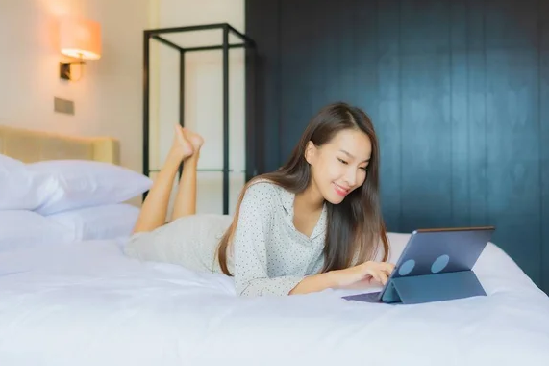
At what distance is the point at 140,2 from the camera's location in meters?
3.56

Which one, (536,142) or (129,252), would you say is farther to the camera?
(536,142)

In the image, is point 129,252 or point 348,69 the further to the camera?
point 348,69

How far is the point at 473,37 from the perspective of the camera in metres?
3.28

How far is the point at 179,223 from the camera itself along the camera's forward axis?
1917 mm

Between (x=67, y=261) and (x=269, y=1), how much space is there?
95.1 inches

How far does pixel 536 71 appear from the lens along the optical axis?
3217 millimetres

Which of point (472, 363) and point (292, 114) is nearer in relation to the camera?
point (472, 363)

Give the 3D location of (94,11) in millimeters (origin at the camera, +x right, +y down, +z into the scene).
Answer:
(-938, -896, 2992)

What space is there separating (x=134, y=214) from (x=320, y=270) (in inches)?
40.4

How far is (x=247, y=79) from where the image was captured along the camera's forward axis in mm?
3578

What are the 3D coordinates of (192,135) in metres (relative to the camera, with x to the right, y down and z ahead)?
(-0.34, -0.20, 2.36)

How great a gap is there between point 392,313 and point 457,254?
24 centimetres

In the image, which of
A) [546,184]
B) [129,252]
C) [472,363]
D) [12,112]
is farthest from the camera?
[546,184]

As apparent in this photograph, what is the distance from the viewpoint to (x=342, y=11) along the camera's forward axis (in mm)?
3440

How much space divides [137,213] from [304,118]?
1447 millimetres

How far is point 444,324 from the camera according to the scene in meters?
0.90

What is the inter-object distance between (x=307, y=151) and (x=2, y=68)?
1.49 metres

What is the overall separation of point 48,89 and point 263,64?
140 cm

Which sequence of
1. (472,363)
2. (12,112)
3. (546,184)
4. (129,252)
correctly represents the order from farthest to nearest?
1. (546,184)
2. (12,112)
3. (129,252)
4. (472,363)

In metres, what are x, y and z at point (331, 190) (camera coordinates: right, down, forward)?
(0.14, 0.02, 1.42)

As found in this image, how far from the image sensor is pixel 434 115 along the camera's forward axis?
10.9 feet

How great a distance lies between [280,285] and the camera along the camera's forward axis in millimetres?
1245
